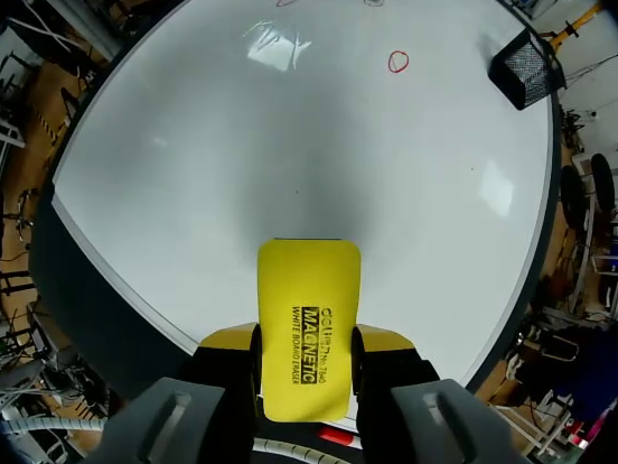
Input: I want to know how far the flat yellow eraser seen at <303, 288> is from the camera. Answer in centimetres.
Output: That's 10.9 centimetres.
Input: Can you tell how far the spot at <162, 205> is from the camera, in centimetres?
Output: About 17.9 centimetres.
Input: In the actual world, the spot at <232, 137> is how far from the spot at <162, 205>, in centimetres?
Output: Looks like 8.6 centimetres.
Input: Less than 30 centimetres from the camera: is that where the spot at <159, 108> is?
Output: Yep
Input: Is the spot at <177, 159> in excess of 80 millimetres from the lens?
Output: Yep
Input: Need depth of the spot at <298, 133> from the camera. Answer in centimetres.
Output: Estimated at 18.4 centimetres.
